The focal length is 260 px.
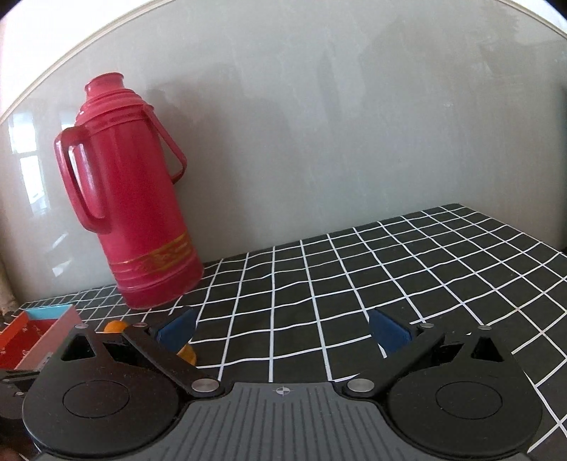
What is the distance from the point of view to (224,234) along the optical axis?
46.7cm

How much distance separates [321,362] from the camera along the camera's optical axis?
0.197 m

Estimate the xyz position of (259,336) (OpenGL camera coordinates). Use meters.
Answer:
(-0.021, -0.090, -0.246)

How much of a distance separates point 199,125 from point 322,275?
31.9 centimetres

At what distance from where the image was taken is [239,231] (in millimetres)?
466

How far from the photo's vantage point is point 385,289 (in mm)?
266

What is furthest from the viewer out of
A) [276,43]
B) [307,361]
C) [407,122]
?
[407,122]

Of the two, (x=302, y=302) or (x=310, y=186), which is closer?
(x=302, y=302)

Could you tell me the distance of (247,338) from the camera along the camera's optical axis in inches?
9.69

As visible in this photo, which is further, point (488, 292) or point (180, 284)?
point (180, 284)

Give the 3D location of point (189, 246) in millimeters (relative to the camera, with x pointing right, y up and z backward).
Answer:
(-141, -5, -395)

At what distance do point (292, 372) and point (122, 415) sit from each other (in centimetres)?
17.4

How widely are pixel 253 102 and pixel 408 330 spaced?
42.0 centimetres

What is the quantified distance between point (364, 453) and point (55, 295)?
799mm

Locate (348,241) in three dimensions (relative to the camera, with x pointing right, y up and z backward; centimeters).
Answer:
(10.5, 0.4, -40.1)

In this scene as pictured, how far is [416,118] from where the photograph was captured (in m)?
0.401

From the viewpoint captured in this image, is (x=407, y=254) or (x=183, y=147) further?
(x=183, y=147)

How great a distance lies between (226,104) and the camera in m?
0.396

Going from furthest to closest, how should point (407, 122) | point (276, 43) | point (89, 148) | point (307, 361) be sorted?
1. point (407, 122)
2. point (276, 43)
3. point (89, 148)
4. point (307, 361)

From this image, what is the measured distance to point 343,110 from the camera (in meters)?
0.401

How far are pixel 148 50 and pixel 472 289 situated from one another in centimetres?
61.9

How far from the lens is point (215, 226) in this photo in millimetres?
462

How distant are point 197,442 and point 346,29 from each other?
0.540 meters
